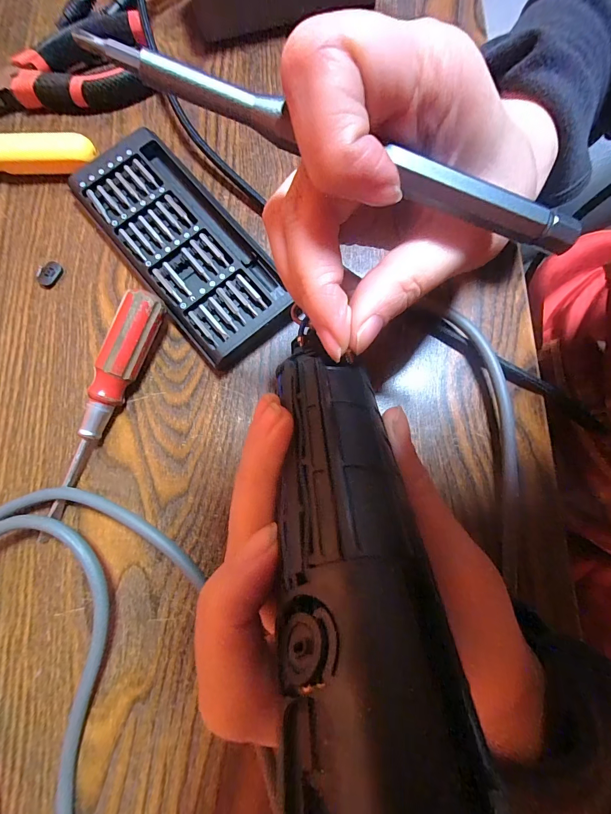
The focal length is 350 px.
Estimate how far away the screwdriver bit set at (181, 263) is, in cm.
21.0
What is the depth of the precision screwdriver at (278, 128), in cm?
9.2
